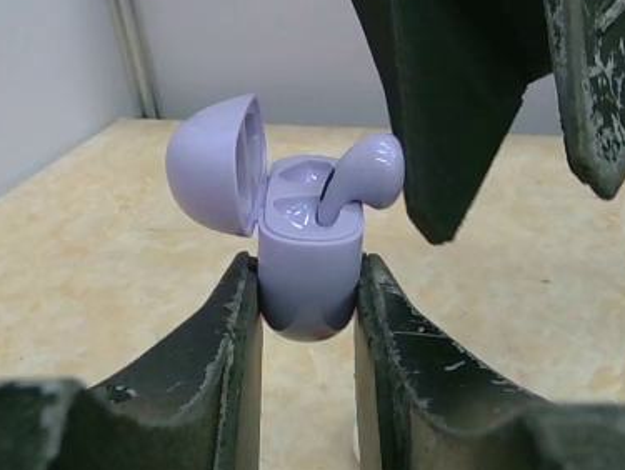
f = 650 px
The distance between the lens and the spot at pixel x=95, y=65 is 0.903 meters.
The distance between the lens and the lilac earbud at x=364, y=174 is 0.124 meters.
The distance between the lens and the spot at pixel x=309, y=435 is 0.415 meters.
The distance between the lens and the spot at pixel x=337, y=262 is 0.119 meters.
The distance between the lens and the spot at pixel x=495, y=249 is 0.564 meters.
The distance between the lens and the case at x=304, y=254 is 0.117 meters.
